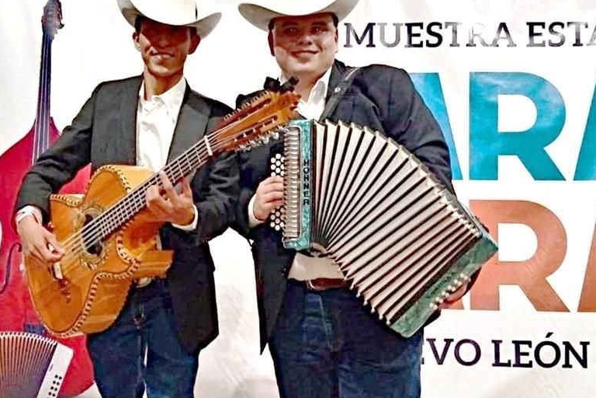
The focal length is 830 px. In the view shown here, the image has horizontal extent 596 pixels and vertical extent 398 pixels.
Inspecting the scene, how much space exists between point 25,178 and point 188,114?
0.46m

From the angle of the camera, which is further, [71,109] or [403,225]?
[71,109]

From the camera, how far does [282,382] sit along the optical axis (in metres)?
1.98

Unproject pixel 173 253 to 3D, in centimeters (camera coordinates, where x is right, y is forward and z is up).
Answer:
(-30, 199, -13)

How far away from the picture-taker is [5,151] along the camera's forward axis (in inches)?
82.9

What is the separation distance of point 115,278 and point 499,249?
2.99ft

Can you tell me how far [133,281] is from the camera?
1992 mm

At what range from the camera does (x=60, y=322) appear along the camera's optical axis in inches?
80.5

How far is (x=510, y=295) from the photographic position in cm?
196

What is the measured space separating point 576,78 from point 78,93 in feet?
3.98

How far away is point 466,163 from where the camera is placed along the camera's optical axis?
1991 mm

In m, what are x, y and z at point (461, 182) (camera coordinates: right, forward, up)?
(0.39, 1.99, 0.04)

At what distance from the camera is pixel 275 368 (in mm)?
1982

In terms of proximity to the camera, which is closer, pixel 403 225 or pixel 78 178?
pixel 403 225

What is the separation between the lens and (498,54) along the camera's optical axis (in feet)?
6.56

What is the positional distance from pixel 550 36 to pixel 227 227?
2.93 feet

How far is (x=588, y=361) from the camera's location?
6.36ft

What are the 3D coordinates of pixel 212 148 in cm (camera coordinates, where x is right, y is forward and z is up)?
(-20, 196, 12)

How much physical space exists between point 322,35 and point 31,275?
36.4 inches

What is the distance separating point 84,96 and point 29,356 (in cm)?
66
